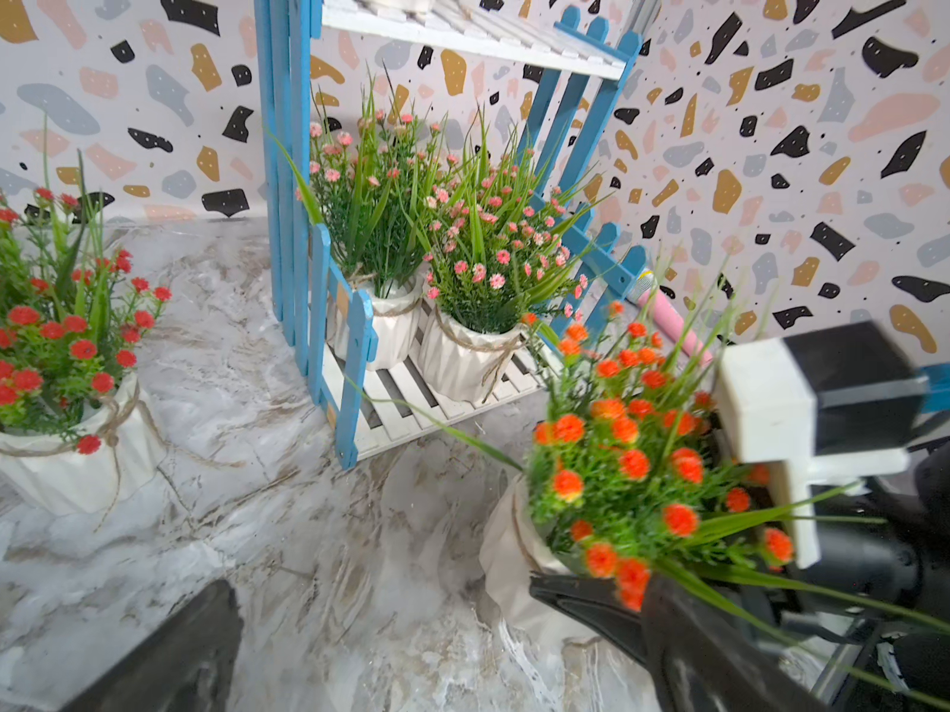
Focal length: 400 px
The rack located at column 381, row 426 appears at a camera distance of 364 mm.
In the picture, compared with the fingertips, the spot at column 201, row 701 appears lower.
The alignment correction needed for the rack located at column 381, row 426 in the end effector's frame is 53 mm left and 120 mm down.
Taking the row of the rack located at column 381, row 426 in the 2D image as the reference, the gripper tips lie below it.
